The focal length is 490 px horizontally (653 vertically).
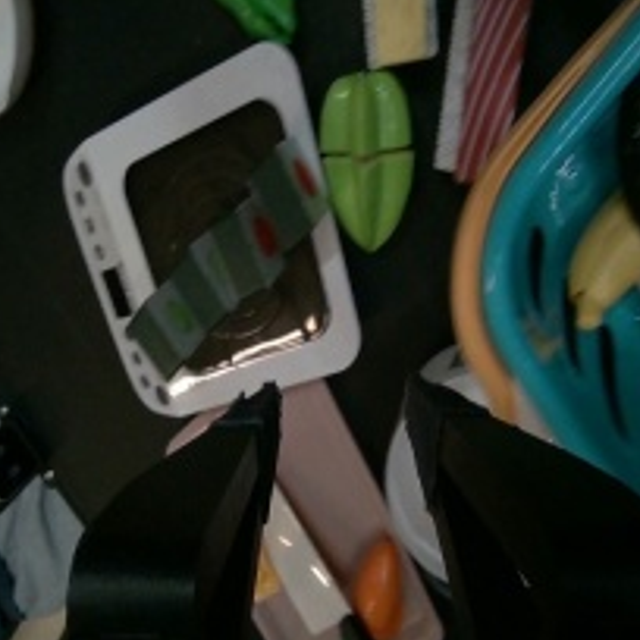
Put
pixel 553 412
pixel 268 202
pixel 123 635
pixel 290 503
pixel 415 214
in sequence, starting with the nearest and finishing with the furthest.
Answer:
pixel 123 635
pixel 553 412
pixel 268 202
pixel 415 214
pixel 290 503

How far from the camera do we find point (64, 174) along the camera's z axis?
0.318 m

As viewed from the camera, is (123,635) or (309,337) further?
(309,337)

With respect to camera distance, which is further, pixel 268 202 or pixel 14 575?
pixel 14 575

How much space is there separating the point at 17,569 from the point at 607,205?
0.690 metres

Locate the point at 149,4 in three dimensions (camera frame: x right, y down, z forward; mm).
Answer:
(-105, -145, 301)

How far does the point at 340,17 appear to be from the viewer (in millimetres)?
281

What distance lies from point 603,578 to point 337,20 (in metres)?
0.264

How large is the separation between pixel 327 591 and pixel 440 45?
28.8 centimetres

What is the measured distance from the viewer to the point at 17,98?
0.335 m

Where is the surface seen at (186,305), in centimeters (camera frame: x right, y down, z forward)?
(-7.7, -0.6, 28.1)

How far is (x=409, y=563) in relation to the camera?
1.204 ft

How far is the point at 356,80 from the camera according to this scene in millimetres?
265

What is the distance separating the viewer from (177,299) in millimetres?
283

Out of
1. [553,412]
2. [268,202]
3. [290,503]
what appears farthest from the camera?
[290,503]

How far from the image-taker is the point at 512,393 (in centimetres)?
20.0

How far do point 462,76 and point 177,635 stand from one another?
25.2 centimetres

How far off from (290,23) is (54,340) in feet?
0.866

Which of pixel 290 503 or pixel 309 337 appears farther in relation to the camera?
pixel 290 503

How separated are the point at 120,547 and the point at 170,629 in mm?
12

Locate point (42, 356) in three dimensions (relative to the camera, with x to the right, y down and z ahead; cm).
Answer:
(-22.7, 2.2, 39.2)

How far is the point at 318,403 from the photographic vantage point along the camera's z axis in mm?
346

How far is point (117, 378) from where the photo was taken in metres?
0.383
